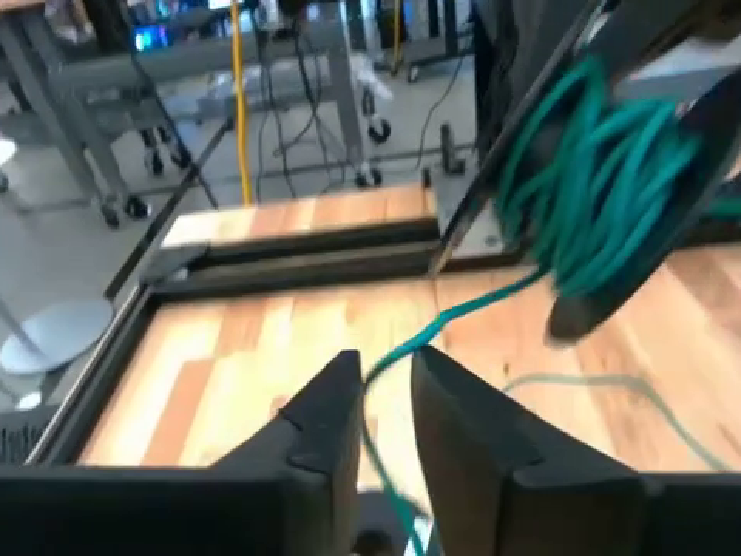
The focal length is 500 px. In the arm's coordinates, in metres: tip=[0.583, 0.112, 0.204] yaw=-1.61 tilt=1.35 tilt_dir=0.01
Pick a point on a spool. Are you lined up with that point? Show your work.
Spool: at (635, 184)
Where the gripper would land if it went straight down: below the picture
Gap right in the picture ≈ 0.060 m
Gap up in the picture ≈ 0.023 m
Picture right, in the arm's axes = (cos(yaw), sin(yaw)) = (cos(-1.61), sin(-1.61)) = (-0.039, -0.999)
Picture up, in the arm's axes = (-sin(yaw), cos(yaw)) = (0.999, -0.039)
Move = gap right · picture right + gap up · picture up = 0.060 · (-0.039, -0.999) + 0.023 · (0.999, -0.039) = (0.021, -0.061) m
Target = tip + move = (0.583, 0.112) + (0.021, -0.061) = (0.604, 0.051) m
Distance to move = √(0.021² + (-0.061)²) = 0.065 m
Lined up (within 0.02 m)? 0.065 ≥ 0.02, so no
